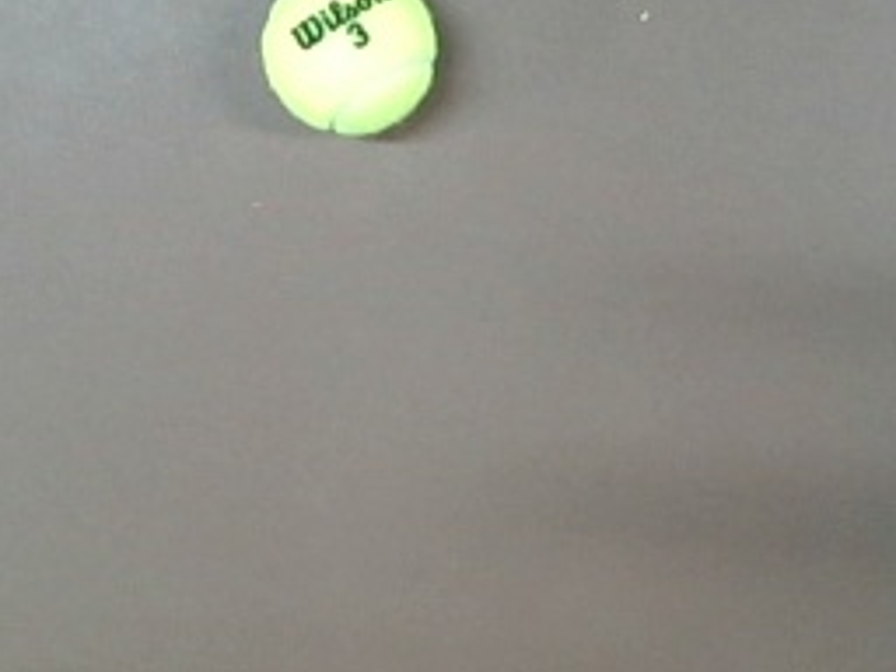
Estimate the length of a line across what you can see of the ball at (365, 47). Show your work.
Physical span: about 6.8 cm
Edges: (260, 47), (435, 47)
Span in the image = 435 - 260 = 175 px
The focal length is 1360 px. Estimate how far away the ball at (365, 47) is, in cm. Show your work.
Depth = focal length * physical span / span in the image = 1360 * 6.8 / 175 = 52.8 cm
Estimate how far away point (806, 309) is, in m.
0.595
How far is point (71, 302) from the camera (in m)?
0.599
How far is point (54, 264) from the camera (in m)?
0.596
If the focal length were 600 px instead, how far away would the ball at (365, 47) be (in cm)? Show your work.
Depth = focal length * physical span / span in the image = 600 * 6.8 / 175 = 23.3 cm
